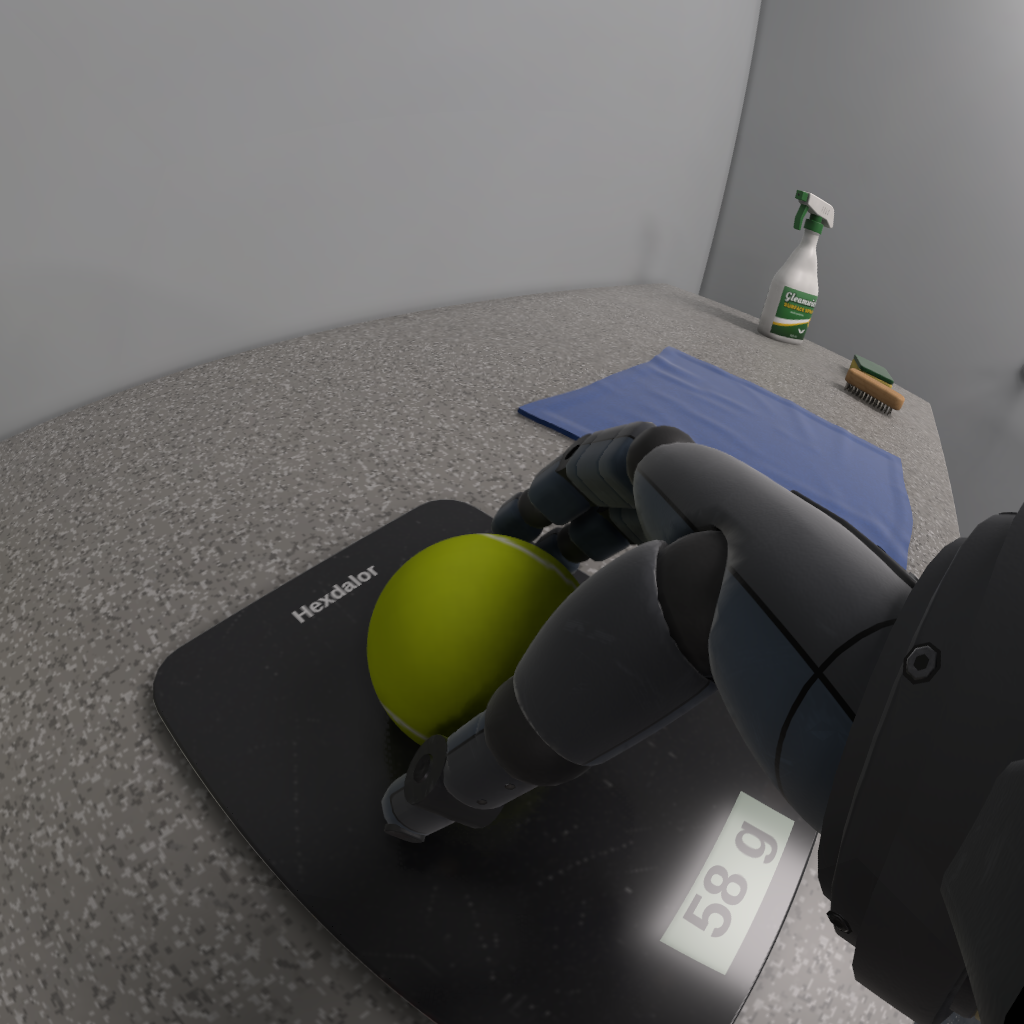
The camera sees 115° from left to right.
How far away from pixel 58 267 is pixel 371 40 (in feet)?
1.116

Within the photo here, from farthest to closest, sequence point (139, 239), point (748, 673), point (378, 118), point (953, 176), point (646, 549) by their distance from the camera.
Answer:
point (953, 176)
point (378, 118)
point (139, 239)
point (646, 549)
point (748, 673)

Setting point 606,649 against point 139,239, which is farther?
point 139,239

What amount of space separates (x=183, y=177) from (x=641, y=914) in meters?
0.516

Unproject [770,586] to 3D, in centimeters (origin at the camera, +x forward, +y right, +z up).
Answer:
(5.6, 3.1, -0.9)

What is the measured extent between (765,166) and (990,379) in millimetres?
732

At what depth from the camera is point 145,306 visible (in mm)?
323

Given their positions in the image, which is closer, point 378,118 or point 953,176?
point 378,118

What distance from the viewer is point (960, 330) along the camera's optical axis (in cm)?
78.7

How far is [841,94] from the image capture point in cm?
71.6

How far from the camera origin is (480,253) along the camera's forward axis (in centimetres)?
59.1

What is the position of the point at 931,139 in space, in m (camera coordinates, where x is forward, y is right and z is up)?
(0.633, 0.922, 0.819)

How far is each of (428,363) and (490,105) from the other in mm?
346

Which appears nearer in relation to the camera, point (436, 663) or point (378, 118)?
point (436, 663)

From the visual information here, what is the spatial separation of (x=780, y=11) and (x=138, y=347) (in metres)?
1.474

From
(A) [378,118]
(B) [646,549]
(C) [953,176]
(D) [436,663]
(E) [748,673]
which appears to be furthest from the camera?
(C) [953,176]

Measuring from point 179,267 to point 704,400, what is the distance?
1.591 ft

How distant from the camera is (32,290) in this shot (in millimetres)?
236

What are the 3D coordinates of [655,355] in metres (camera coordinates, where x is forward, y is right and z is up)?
(0.551, 0.164, 0.179)

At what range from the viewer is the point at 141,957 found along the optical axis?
8.1cm

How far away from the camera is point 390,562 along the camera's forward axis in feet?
0.691

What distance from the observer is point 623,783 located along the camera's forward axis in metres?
0.145

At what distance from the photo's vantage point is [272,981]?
9.0 cm
